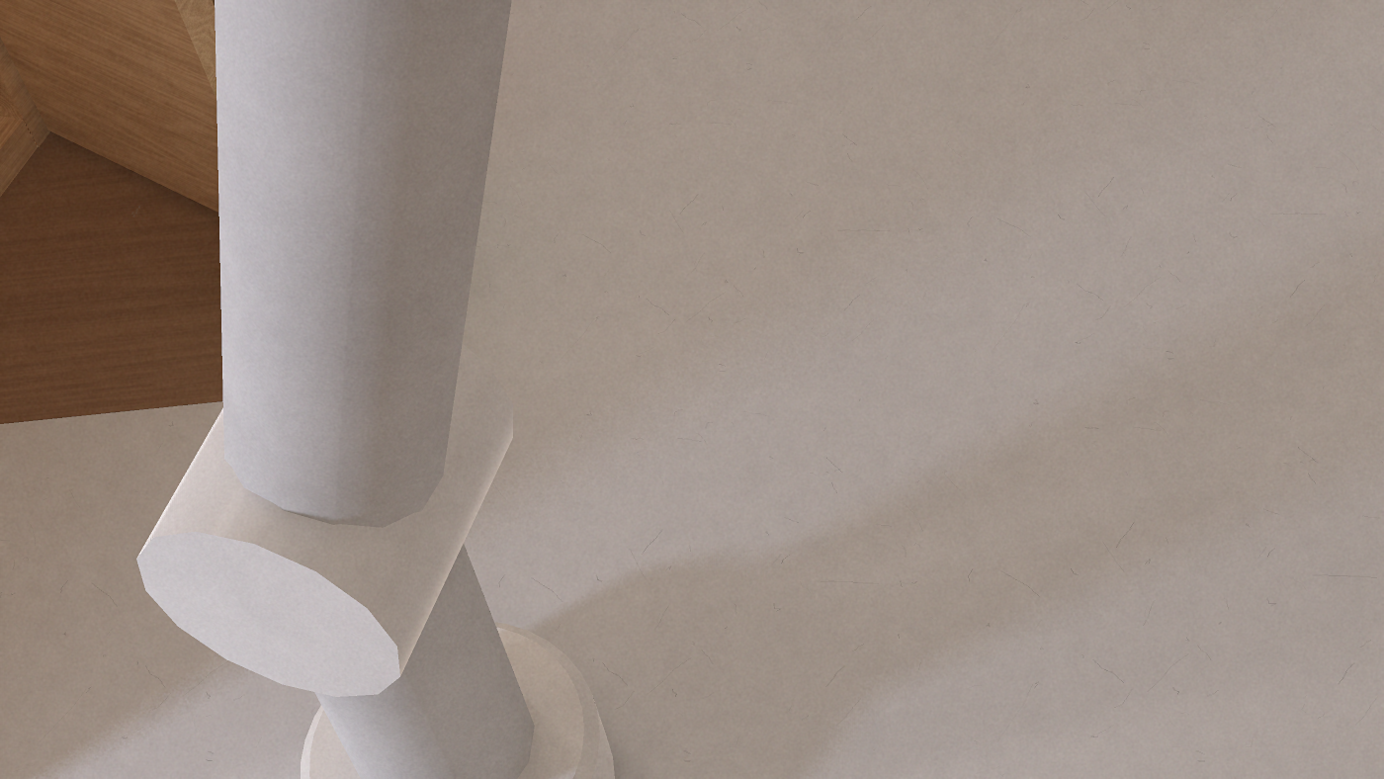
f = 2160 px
### Which one is closer up, the spot at pixel 798,432 or the spot at pixel 300,679? Return JSON.
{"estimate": "spot at pixel 300,679"}

### Figure out the depth difference between the spot at pixel 818,20 and the closer spot at pixel 922,519
(in inches) Round it. Return JSON.
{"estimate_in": 6}

### Where along the depth axis is the spot at pixel 285,302, counting from the camera? (in inches) Round it. Return JSON.
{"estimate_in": 17}

### Does the spot at pixel 63,197 lie beyond 19 in of the camera? Return JSON.
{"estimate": true}

### Tell me the distance from the viewpoint to the spot at pixel 1130,350. (in inches) Round it. Return JSON.
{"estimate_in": 29}

### Between the spot at pixel 1130,350 and the spot at pixel 63,197, how far is it? (in inches) Round it. Return JSON.
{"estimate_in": 17}

### Give me the direct distance from the spot at pixel 300,679 to the spot at pixel 285,302. (in inches) Round it. Return JSON.
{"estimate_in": 6}

### Based on this photo, what's the distance between the spot at pixel 818,20 and the spot at pixel 798,432? (in inches) Round it. Return JSON.
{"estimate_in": 8}

